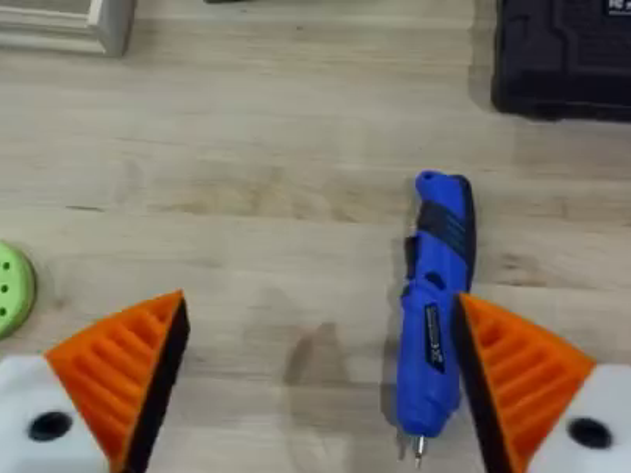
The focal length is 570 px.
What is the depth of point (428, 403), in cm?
40.9
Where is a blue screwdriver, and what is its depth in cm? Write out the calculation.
Pixel: (441, 248)
Edges: (428, 438), (444, 175)
Size in pixels = √((444 − 428)² + (438 − 175)²) = 263 px
Actual size ≈ 20.0 cm
Distance from the camera = focal length × actual size / size in pixels = 570 × 20.0 / 263 = 43.3 cm
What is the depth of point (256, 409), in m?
0.457
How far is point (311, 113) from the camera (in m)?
0.499
